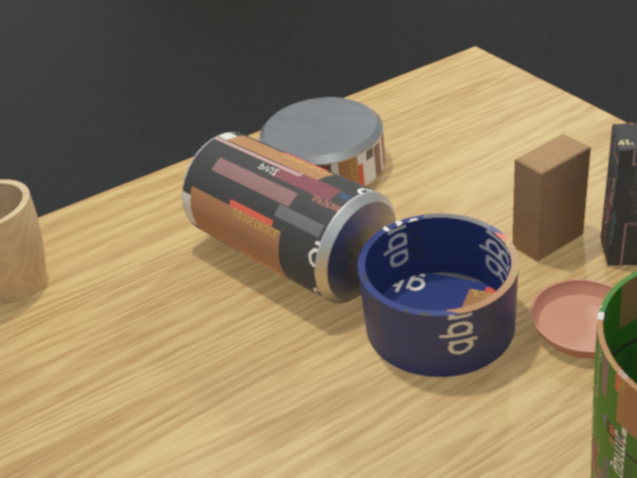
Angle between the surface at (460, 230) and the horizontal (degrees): 89
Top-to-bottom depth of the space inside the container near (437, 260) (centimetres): 4
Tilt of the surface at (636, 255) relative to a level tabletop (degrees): 90
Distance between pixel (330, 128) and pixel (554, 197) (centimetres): 17
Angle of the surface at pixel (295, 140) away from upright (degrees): 90
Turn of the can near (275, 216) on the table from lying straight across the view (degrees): 44
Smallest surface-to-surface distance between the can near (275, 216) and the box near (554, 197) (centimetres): 7
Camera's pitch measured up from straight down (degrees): 52
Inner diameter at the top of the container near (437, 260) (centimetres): 8
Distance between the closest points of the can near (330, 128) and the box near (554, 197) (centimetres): 11
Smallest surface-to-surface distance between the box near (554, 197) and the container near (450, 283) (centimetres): 3
